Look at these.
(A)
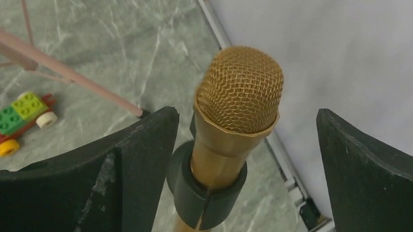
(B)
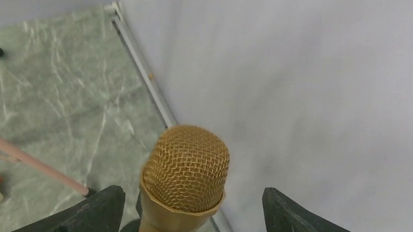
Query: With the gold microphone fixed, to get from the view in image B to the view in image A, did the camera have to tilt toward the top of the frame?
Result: no
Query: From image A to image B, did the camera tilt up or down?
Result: up
